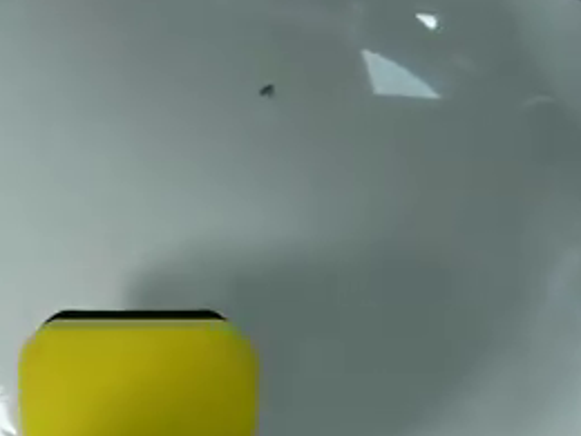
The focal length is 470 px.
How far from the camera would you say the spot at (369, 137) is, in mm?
170 mm
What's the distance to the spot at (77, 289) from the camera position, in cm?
13.6 cm
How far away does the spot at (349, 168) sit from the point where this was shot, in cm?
16.5 cm
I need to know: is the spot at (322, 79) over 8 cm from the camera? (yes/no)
yes
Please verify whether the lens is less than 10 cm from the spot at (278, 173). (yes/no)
no
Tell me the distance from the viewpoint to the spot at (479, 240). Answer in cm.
17.3 cm
